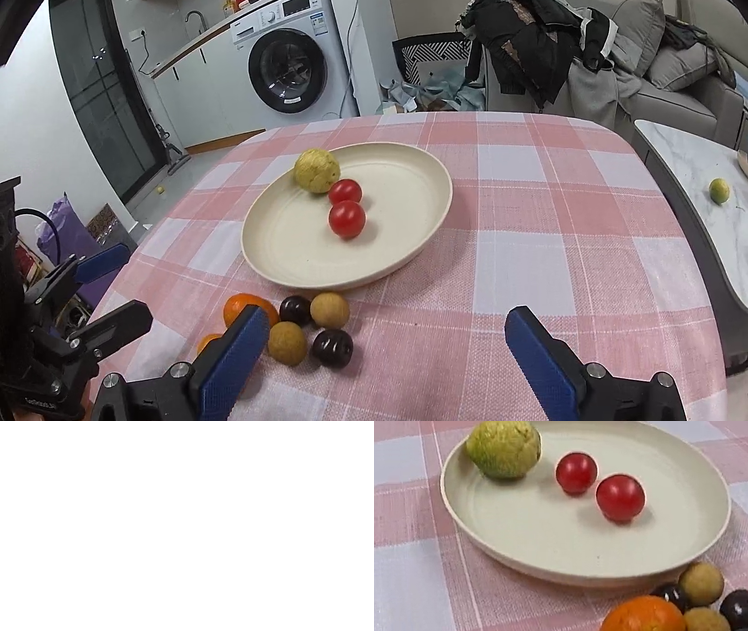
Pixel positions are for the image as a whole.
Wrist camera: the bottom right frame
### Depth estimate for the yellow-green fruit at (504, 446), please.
33.6 cm

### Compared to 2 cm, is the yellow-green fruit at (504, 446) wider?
yes

